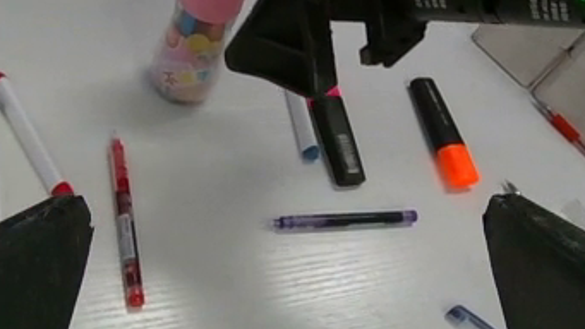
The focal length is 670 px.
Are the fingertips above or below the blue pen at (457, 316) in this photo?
The fingertips appear above the blue pen at (457, 316) in the photo.
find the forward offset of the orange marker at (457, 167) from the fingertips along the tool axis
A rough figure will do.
Something like 24 cm.
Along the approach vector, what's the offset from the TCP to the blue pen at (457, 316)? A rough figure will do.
Something like 12 cm.
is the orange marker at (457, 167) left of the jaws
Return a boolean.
false
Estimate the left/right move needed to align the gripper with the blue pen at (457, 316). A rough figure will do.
Maybe 11 cm right.
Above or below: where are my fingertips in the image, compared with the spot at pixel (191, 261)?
In the image, the fingertips are above the spot at pixel (191, 261).
